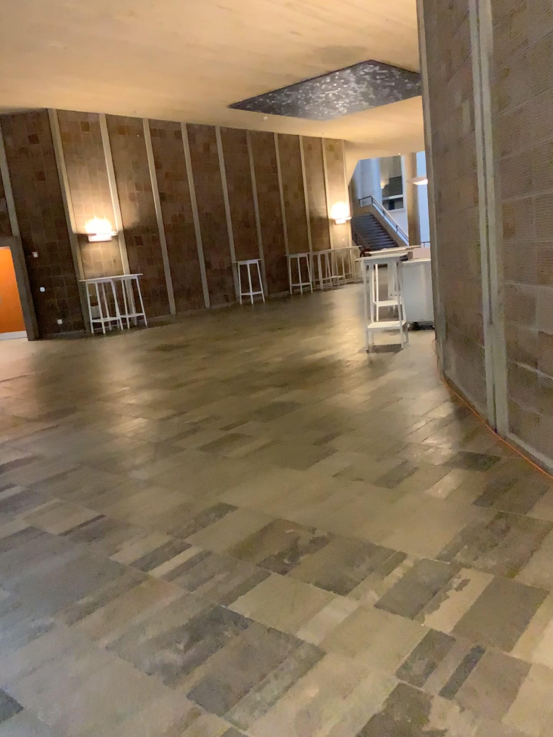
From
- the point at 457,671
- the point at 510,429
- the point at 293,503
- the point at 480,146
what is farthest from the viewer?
the point at 510,429

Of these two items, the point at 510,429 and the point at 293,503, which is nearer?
the point at 293,503

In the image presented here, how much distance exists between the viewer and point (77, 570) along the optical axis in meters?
2.95

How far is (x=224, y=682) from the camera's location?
82.1 inches

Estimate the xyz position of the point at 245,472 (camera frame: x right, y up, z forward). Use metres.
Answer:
(-0.20, -0.74, 4.03)

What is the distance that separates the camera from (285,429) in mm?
4867

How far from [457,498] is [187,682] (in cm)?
179

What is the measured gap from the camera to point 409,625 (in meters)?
2.28

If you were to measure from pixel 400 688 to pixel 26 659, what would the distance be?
140 cm

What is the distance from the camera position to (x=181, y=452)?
455 centimetres

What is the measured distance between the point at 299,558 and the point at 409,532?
22.1 inches

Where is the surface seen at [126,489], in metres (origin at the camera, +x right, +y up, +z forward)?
(-0.95, -0.83, 3.92)

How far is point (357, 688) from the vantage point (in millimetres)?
2004

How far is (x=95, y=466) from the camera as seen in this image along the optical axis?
4406mm

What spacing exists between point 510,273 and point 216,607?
2.62m

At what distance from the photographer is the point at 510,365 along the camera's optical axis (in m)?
3.96

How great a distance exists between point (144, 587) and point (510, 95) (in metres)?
3.22

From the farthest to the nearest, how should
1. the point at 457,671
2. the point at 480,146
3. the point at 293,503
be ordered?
1. the point at 480,146
2. the point at 293,503
3. the point at 457,671

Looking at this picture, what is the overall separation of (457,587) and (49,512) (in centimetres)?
242

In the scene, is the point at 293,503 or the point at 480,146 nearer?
the point at 293,503

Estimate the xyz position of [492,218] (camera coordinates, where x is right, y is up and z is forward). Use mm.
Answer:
(1338, 873, 3756)

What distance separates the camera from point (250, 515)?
11.1ft
